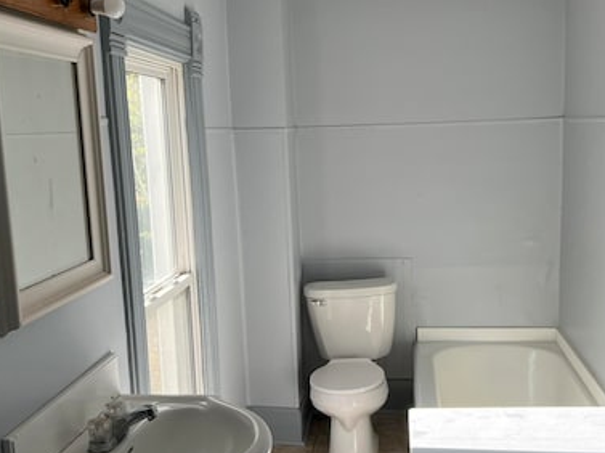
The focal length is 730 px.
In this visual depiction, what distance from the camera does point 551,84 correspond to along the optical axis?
3.67 m

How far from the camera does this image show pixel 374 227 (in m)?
3.90

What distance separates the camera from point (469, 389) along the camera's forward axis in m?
3.68

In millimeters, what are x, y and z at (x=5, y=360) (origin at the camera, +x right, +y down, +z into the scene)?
(-628, 285, 1573)

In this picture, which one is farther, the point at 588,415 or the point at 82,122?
the point at 588,415

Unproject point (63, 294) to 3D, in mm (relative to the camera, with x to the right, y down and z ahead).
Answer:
(-567, 163, 1762)

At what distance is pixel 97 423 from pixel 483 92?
2683 mm

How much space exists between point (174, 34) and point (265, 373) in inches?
71.4

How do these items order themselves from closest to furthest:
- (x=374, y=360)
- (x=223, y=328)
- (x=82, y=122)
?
(x=82, y=122) < (x=223, y=328) < (x=374, y=360)

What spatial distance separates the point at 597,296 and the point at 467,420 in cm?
102

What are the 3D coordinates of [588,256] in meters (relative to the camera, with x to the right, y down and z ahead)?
(1.26, 0.13, 3.16)

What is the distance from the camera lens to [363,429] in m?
3.46

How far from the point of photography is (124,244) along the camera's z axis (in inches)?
85.4

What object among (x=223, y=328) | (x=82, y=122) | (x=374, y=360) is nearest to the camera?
(x=82, y=122)

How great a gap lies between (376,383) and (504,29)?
6.20 ft

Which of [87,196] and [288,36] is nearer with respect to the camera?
[87,196]

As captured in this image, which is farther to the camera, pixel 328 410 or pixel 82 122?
pixel 328 410

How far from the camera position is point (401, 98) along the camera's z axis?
379cm

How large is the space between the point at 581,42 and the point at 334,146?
132cm

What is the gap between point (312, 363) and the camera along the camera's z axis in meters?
4.03

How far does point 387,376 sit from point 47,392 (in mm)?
2557

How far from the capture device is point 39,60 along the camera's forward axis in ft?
5.68

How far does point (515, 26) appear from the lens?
3.67 m
